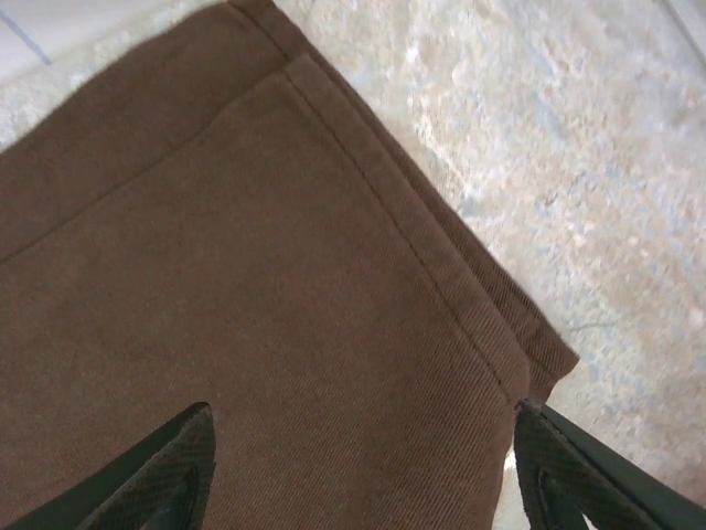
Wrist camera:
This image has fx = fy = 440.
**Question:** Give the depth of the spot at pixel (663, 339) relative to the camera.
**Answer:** 177 mm.

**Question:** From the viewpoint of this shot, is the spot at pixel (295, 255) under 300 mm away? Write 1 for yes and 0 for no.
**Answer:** 1

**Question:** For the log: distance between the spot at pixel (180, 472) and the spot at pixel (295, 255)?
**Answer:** 112 mm.

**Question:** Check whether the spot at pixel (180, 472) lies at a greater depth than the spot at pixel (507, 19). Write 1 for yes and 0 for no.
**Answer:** 0

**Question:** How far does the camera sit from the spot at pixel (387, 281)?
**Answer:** 179 mm.

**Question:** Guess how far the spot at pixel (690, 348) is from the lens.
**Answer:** 177 mm.

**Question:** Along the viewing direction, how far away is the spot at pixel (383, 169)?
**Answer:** 184 mm.

